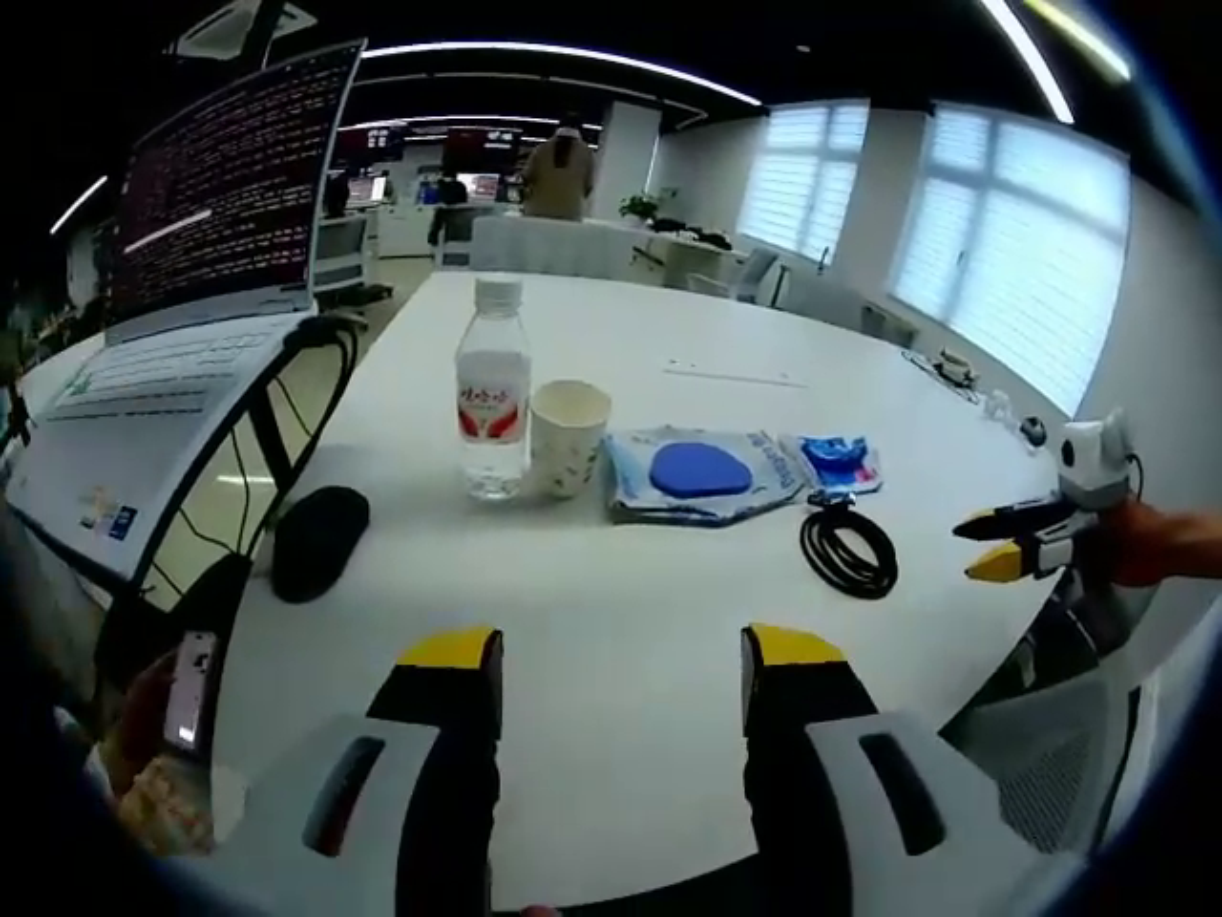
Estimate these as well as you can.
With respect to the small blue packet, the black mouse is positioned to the left in the frame.
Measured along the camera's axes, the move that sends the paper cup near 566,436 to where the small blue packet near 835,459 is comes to 29.5 centimeters to the right, 1.9 centimeters down and 14.8 centimeters forward.
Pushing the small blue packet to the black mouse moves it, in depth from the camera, closer
